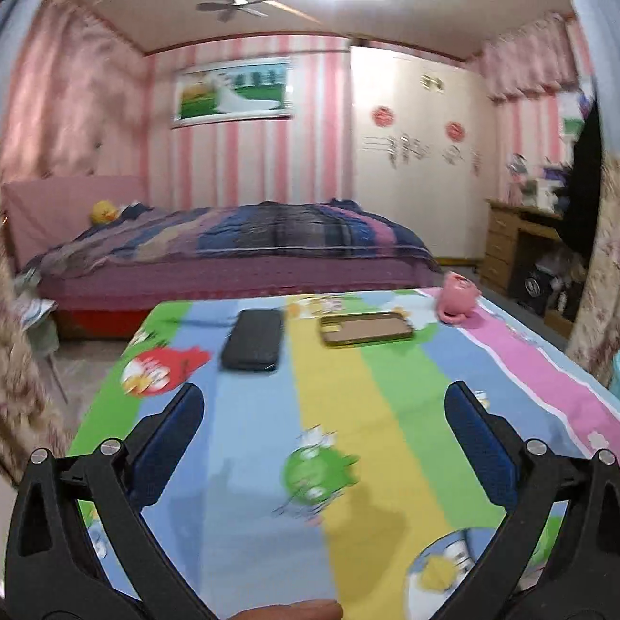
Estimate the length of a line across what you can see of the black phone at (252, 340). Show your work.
True span ≈ 8.3 cm
Edges: (225, 340), (282, 341)
Apparent span = √((282 - 225)² + (341 - 340)²) = 57 px
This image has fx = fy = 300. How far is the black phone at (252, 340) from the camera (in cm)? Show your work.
Distance from the camera = focal length × true span / apparent span = 300 × 8.3 / 57 = 43.7 cm
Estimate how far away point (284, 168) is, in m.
2.873
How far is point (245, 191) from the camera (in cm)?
290.9
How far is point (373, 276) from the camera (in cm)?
123.5
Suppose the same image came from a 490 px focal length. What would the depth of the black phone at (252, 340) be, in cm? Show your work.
Distance from the camera = focal length × true span / apparent span = 490 × 8.3 / 57 = 71.4 cm
